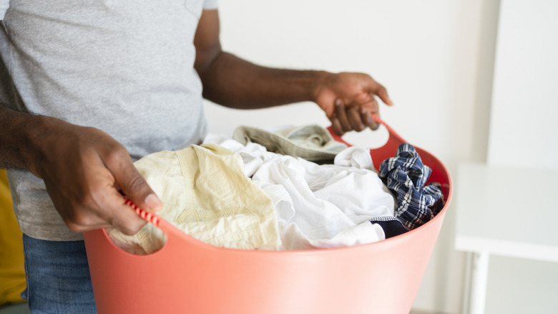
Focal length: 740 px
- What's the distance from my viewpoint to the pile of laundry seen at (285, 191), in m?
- Depth: 0.867 m.
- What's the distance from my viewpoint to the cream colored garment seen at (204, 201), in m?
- Depth: 0.869 m.
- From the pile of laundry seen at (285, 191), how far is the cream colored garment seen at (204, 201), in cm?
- ~9.5 cm
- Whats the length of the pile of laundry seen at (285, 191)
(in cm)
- close to 40.1 cm
